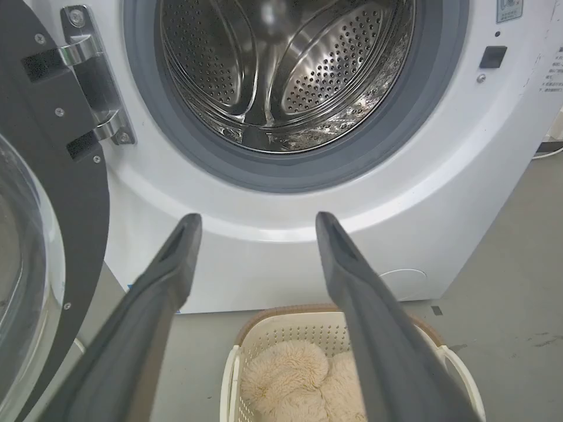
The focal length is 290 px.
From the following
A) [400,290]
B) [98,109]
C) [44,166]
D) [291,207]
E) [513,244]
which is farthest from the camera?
[513,244]

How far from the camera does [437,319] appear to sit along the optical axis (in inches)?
23.48

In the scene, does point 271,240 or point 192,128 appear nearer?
point 192,128

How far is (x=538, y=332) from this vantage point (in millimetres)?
573

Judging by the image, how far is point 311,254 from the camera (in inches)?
18.27

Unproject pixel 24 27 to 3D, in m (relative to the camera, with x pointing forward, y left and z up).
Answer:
(0.192, 0.194, 0.139)

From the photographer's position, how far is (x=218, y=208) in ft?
1.36

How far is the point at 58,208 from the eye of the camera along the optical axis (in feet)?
0.82

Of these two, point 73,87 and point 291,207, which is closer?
point 73,87

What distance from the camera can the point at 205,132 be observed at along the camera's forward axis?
389 mm

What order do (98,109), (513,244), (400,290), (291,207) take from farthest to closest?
(513,244), (400,290), (291,207), (98,109)

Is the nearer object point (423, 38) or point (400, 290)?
point (423, 38)

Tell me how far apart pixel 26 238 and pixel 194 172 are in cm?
19.3

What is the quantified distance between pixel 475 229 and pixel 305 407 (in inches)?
14.30

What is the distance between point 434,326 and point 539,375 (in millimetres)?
185

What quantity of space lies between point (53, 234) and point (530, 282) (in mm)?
868

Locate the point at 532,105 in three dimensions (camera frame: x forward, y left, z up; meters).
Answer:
(0.316, -0.279, 0.118)

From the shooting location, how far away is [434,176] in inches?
15.31

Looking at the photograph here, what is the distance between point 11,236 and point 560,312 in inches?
35.93

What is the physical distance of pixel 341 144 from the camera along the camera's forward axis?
424 millimetres

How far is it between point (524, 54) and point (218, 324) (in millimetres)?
625

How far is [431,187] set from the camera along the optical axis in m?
0.39

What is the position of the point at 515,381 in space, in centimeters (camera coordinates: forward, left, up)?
(50.8, -41.1, -30.2)
